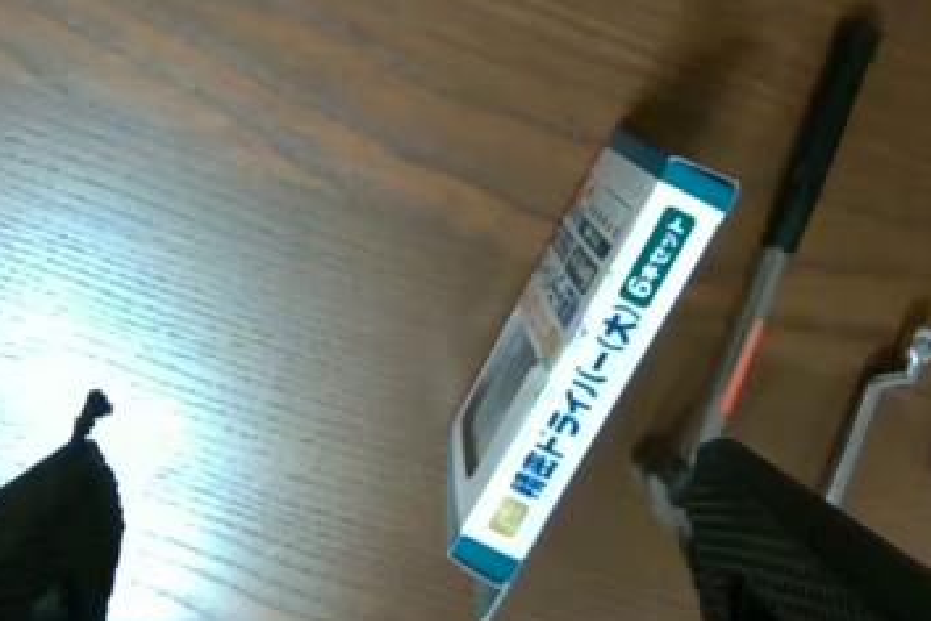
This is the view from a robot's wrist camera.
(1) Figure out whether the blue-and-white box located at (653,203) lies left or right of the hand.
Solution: right
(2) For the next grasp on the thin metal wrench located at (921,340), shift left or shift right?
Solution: right
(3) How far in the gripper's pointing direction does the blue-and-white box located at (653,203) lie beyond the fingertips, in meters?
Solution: 0.134
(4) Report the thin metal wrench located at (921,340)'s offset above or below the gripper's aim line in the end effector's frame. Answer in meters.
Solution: down by 0.105
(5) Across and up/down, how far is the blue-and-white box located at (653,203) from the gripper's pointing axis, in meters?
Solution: right by 0.067, down by 0.025
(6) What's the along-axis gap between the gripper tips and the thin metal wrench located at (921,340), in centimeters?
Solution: 18.9
